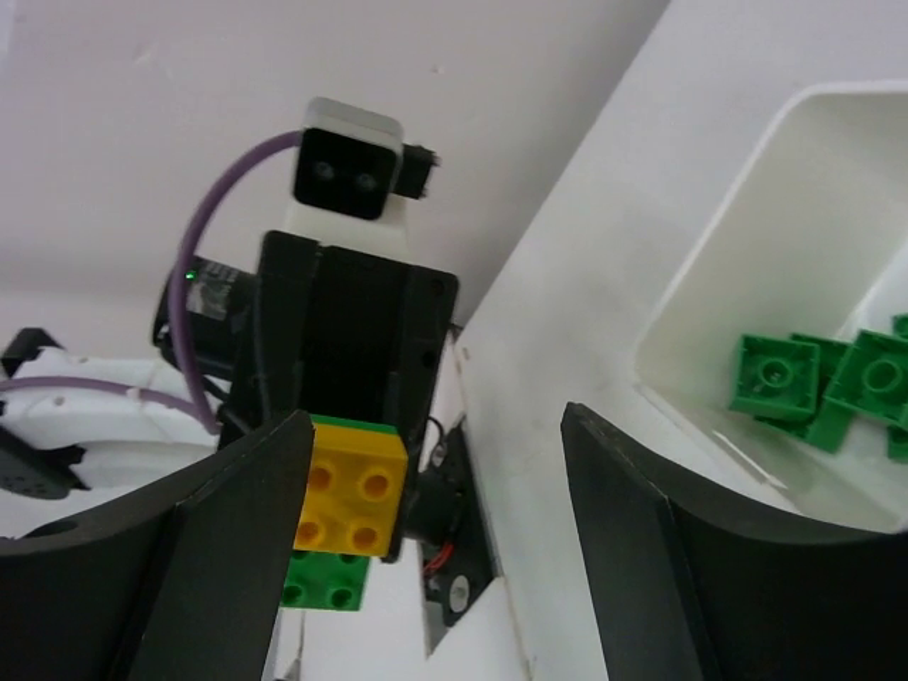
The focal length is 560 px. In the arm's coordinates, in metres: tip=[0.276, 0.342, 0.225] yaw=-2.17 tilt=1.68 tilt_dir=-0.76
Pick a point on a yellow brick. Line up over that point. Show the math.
Yellow brick: at (358, 471)
Spot straight below the gripper: (879, 606)
Offset right in the picture ~ -0.029 m
Offset up in the picture ~ -0.003 m
Picture right, in the arm's axes = (cos(yaw), sin(yaw)) = (cos(-2.17), sin(-2.17)) = (-0.564, -0.826)
Picture up, in the arm's axes = (-sin(yaw), cos(yaw)) = (0.826, -0.564)
Move = offset right * picture right + offset up * picture up = -0.029 * (-0.564, -0.826) + (-0.003) * (0.826, -0.564) = (0.014, 0.026) m
New position = tip + move = (0.276, 0.342) + (0.014, 0.026) = (0.290, 0.368) m
Distance to move = sqrt(0.014**2 + 0.026**2) = 0.030 m
Already lined up (within 0.02 m)? 0.030 >= 0.02, so no
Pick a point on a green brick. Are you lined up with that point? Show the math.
Green brick: at (776, 382)
Spot straight below the gripper: (879, 606)
Offset right in the picture ~ 0.027 m (as if seen from straight overhead; perspective puts the point's pixel left of the landing spot)
Offset up in the picture ~ 0.079 m
Picture right, in the arm's axes = (cos(yaw), sin(yaw)) = (cos(-2.17), sin(-2.17)) = (-0.564, -0.826)
Picture up, in the arm's axes = (-sin(yaw), cos(yaw)) = (0.826, -0.564)
Move = offset right * picture right + offset up * picture up = 0.027 * (-0.564, -0.826) + 0.079 * (0.826, -0.564) = (0.050, -0.067) m
New position = tip + move = (0.276, 0.342) + (0.050, -0.067) = (0.326, 0.275) m
Distance to move = sqrt(0.050**2 + (-0.067)**2) = 0.084 m
Lined up (within 0.02 m)? 0.084 >= 0.02, so no
